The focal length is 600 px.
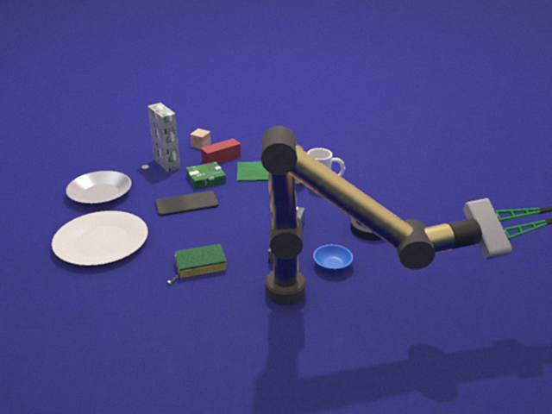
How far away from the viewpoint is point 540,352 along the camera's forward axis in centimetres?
111.7

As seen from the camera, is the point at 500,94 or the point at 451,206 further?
the point at 500,94

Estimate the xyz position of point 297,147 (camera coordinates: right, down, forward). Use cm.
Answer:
(3.8, -10.6, 107.0)

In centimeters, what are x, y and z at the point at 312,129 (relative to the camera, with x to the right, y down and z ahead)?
(11.9, -25.1, 194.1)

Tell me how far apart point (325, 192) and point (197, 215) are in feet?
1.734

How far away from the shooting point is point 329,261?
134.3 cm

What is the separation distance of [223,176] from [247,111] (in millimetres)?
497

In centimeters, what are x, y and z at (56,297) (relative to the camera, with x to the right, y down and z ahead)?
(-45.8, 18.8, 124.8)

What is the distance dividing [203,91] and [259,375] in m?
1.384

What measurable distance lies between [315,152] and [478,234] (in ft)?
2.038

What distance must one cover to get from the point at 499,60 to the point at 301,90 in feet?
2.988

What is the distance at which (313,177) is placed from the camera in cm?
106.3

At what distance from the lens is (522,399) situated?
1024 millimetres

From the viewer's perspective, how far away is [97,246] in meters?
1.393

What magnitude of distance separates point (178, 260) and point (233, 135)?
0.688 m

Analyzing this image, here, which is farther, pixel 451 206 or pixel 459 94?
pixel 459 94

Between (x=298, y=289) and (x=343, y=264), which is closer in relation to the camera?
(x=298, y=289)

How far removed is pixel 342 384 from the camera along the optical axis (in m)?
1.053

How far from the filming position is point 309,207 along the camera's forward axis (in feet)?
5.064

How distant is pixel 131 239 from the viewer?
1411 millimetres

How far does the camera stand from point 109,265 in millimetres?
1339

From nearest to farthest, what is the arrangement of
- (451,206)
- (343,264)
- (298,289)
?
(298,289) → (343,264) → (451,206)

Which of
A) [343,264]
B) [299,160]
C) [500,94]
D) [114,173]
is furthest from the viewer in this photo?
[500,94]
